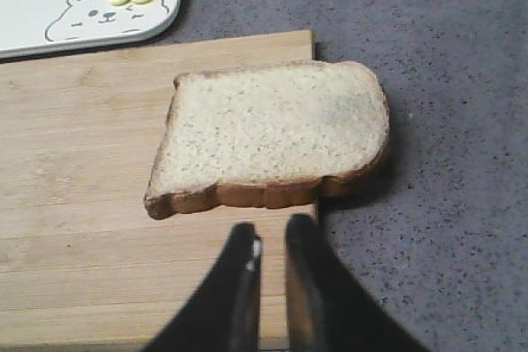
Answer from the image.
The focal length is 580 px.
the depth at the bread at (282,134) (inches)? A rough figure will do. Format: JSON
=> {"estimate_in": 13}
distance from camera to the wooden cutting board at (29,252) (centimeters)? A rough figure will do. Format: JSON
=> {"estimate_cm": 33}
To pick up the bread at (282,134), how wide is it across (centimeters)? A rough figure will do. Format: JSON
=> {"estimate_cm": 13}
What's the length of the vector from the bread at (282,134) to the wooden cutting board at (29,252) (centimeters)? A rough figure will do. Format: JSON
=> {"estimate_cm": 16}
